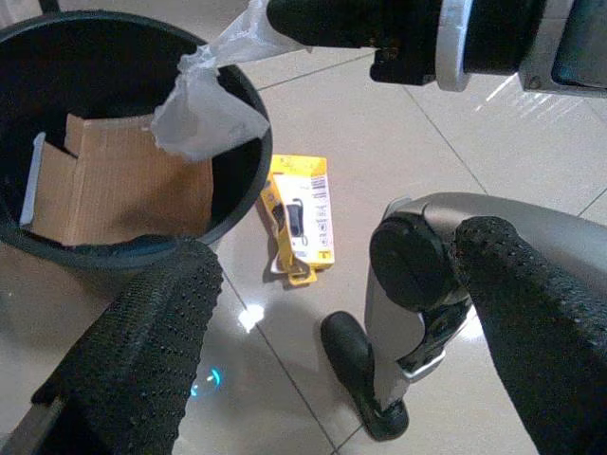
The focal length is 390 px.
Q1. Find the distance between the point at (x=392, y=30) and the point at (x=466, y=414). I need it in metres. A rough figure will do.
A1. about 0.64 metres

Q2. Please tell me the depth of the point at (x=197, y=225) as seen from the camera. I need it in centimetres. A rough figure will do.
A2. about 43 centimetres

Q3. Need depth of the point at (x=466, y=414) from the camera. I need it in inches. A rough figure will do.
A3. about 24 inches

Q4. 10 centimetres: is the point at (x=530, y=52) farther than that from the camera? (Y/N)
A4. Y

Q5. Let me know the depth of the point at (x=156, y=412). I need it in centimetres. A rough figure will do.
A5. about 7 centimetres

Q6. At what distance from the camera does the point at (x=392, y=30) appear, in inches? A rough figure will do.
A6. about 6 inches

